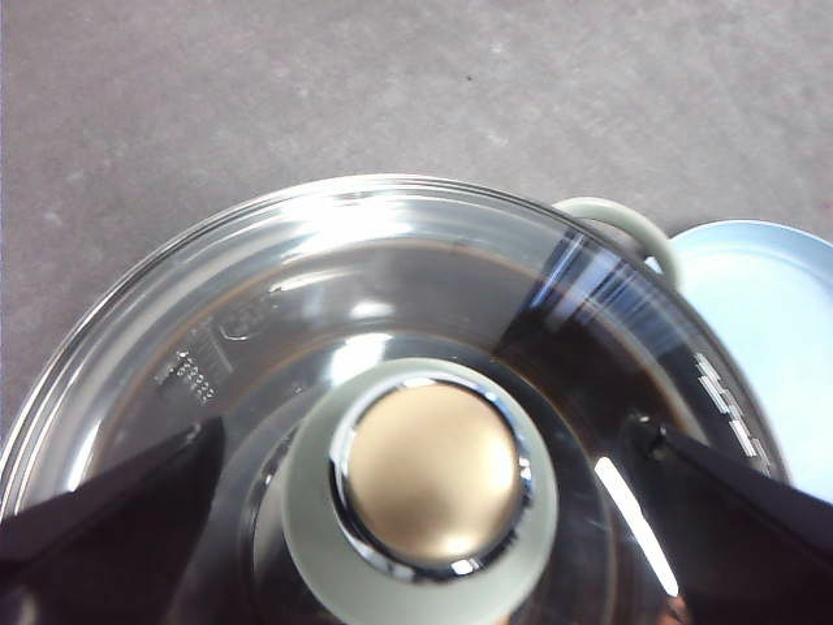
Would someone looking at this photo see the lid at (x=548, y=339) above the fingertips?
Yes

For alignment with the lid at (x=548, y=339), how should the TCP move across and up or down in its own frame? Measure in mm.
Right: 50 mm, down: 23 mm

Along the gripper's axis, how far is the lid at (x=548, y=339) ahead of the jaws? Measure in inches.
4.3 in

